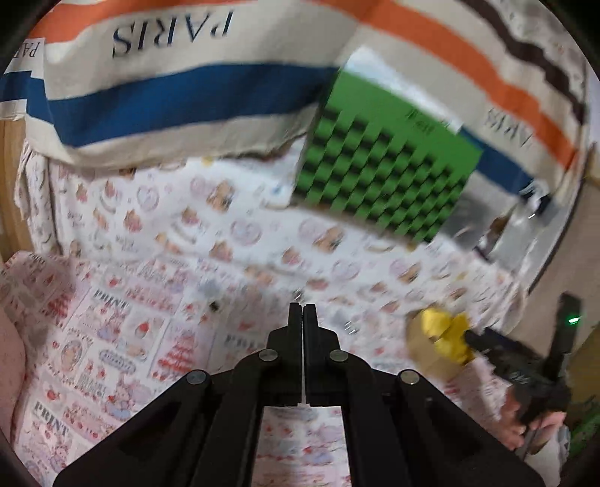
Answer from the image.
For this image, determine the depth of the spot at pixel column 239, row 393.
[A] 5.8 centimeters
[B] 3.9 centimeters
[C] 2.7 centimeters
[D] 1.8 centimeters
A
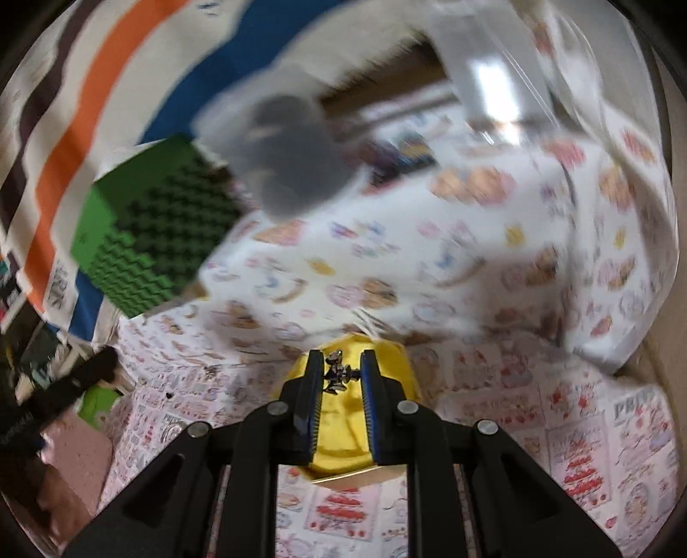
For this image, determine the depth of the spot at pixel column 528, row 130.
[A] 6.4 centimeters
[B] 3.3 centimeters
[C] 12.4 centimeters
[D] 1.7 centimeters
C
